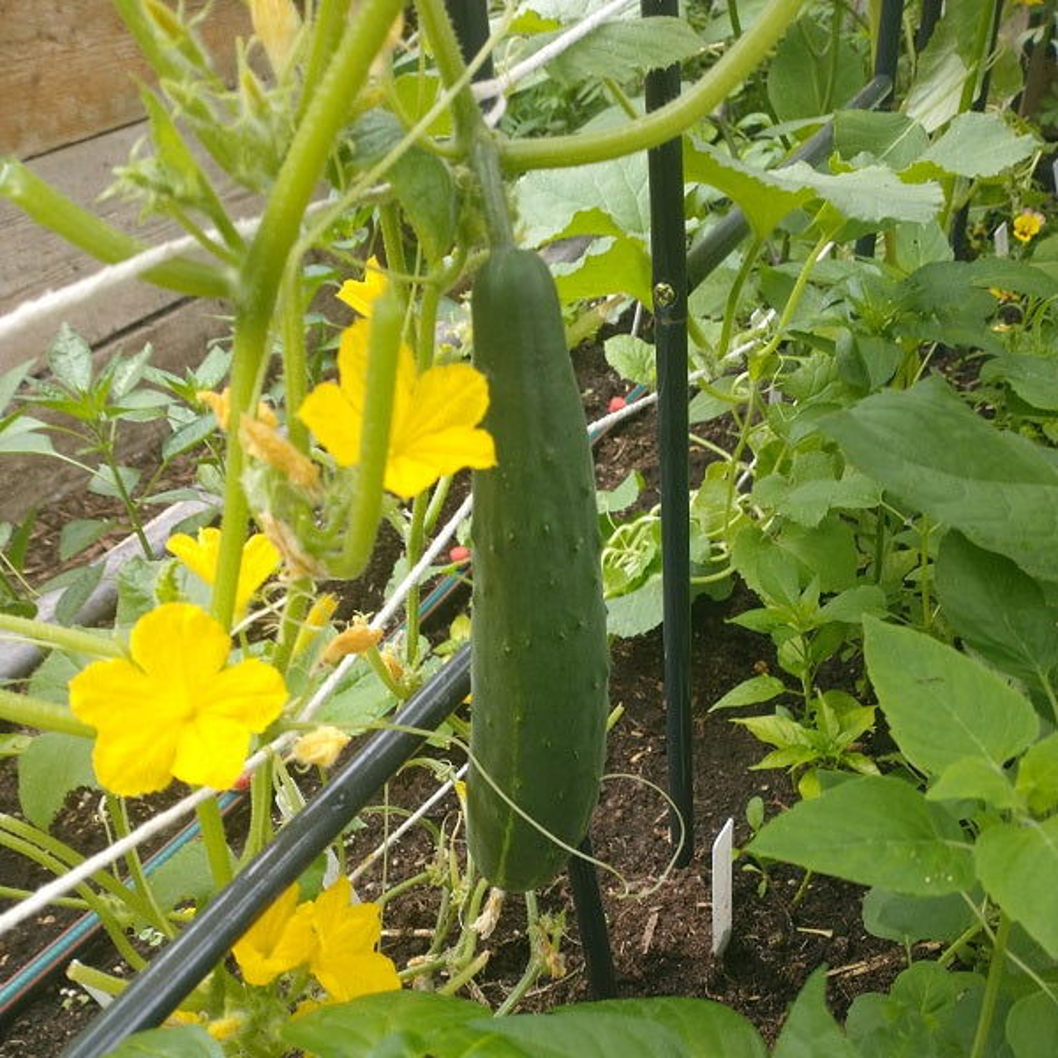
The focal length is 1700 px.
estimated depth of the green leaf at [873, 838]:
23.6 inches.
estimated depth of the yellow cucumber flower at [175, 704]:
19.3 inches.
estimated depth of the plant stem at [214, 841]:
23.9 inches.
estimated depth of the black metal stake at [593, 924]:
31.0 inches.
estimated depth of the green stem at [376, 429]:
18.1 inches.
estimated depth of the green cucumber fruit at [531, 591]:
22.5 inches.
